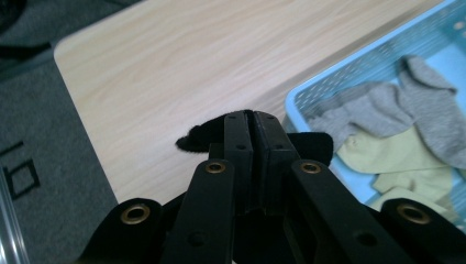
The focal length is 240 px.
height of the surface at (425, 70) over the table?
Approximately 19 millimeters.

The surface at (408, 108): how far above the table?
Approximately 15 millimeters.

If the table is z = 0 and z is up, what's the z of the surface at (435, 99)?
Approximately 18 millimeters.

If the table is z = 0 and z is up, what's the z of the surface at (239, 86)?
Approximately 0 millimeters.

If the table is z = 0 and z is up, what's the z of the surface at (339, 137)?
Approximately 25 millimeters.

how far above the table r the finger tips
Approximately 183 millimeters.

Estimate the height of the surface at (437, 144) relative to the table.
Approximately 18 millimeters.

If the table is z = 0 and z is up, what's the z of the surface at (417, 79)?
Approximately 18 millimeters.

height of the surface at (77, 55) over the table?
Approximately 0 millimeters.

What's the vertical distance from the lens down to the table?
Approximately 292 millimeters.

